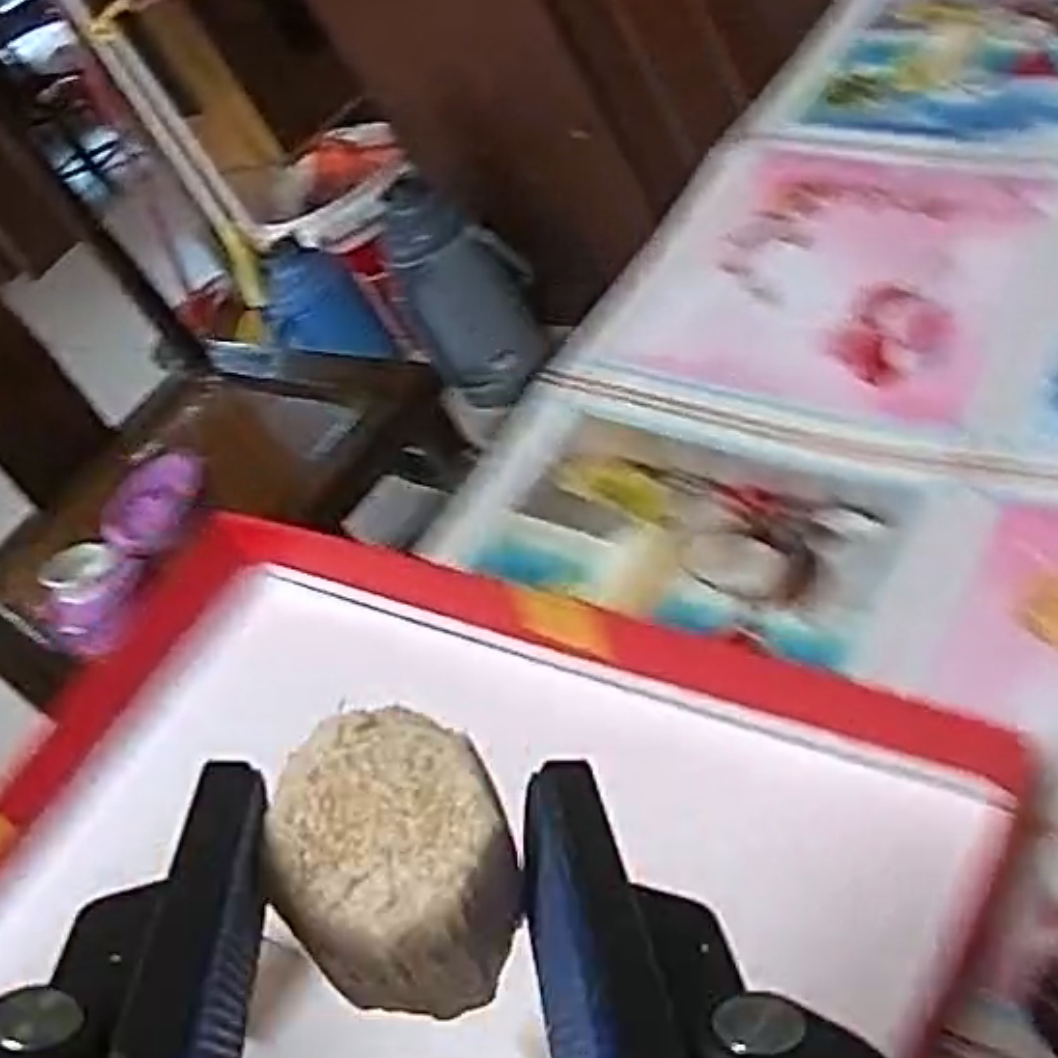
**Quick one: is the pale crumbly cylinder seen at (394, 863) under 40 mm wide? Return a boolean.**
True

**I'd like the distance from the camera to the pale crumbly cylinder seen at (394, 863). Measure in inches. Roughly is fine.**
Roughly 4 in

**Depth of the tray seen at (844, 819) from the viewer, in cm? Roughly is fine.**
Roughly 24 cm

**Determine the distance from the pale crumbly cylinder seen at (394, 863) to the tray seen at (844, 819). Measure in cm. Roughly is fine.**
Roughly 18 cm

